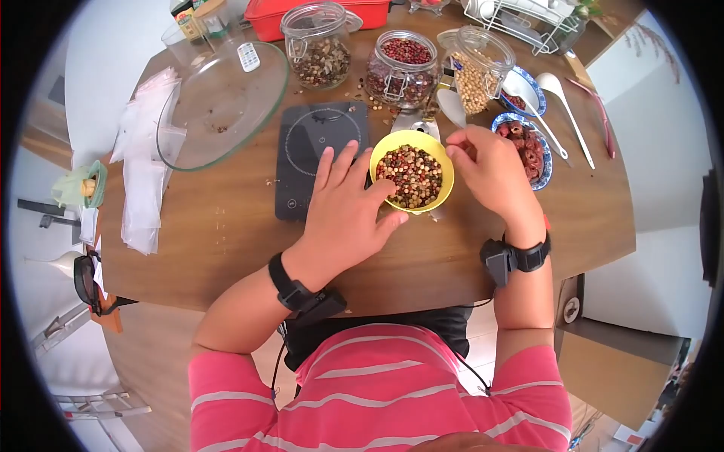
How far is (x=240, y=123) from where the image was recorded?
13.77 inches

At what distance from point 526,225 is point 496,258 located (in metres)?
0.06

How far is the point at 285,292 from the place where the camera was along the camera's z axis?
23.7cm

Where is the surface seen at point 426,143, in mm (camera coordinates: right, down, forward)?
(98, -131, 334)

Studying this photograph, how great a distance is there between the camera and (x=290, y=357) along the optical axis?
0.47 metres

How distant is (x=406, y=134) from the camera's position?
33.2 centimetres

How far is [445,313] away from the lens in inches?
16.52

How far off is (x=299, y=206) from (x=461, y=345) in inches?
17.43

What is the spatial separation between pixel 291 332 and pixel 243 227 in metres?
0.28

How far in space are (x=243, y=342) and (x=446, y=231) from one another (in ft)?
1.09

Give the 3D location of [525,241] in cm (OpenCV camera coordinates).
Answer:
(19.0, 1.6, 22.3)

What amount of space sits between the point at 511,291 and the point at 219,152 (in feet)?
1.67

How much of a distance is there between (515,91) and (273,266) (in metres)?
0.52

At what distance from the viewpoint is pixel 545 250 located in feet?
0.72

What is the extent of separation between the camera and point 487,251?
251mm

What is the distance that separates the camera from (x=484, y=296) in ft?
1.25

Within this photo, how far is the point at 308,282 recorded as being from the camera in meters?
0.24

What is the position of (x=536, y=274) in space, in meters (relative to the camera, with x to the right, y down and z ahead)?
(0.227, 0.063, 0.238)
